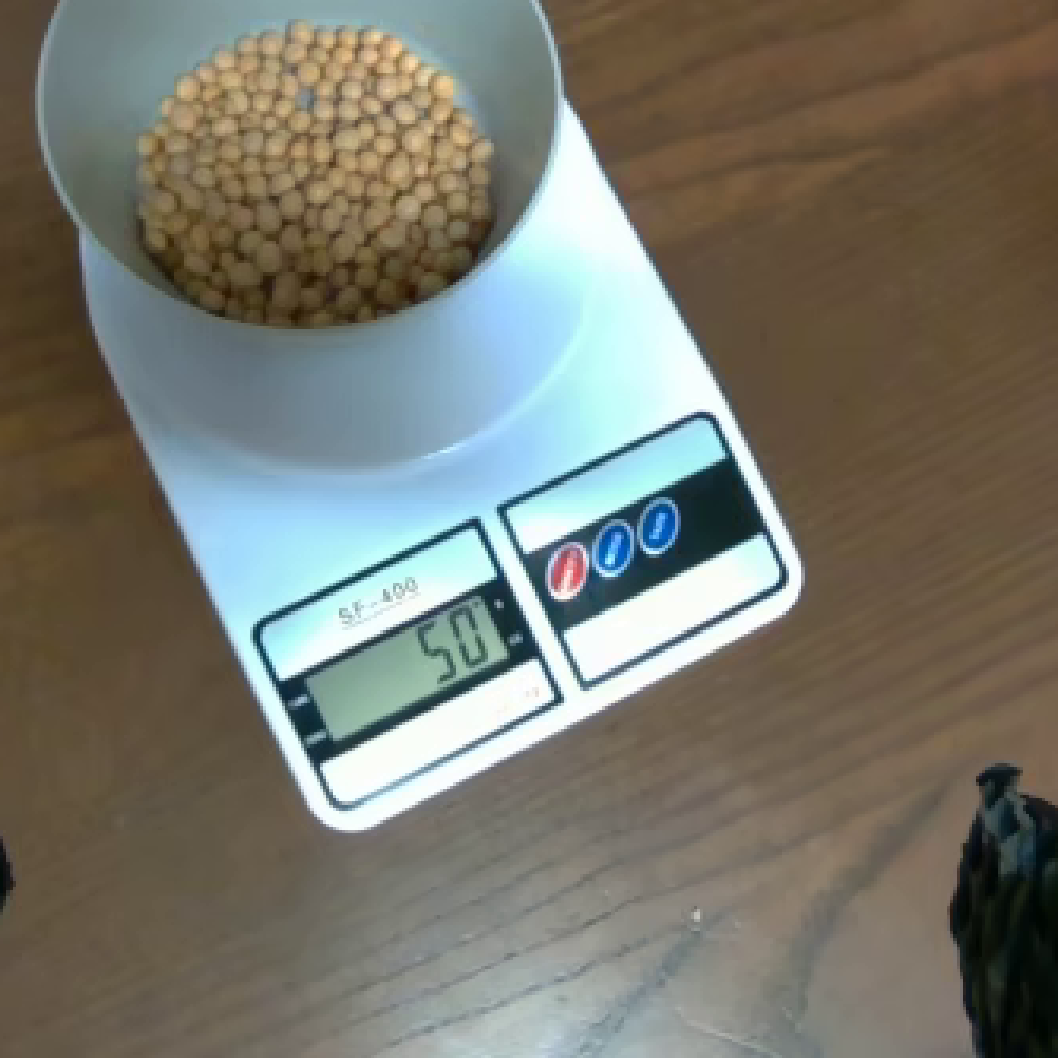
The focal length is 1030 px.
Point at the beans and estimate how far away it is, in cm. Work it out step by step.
Position in the image: (312, 175)
Edge pixels: (137, 174), (492, 174)
Size in the image = 492 - 137 = 355 px
Real size: about 9.3 cm
Distance = focal length * real size / size in the image = 1030 * 9.3 / 355 = 27.0 cm
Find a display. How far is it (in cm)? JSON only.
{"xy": [426, 647], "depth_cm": 27.8}
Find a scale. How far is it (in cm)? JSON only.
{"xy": [226, 473], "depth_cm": 27.7}
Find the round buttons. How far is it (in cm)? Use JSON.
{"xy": [612, 552], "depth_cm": 28.8}
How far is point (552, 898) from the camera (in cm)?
28.6
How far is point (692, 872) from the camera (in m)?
0.291
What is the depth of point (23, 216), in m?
0.312
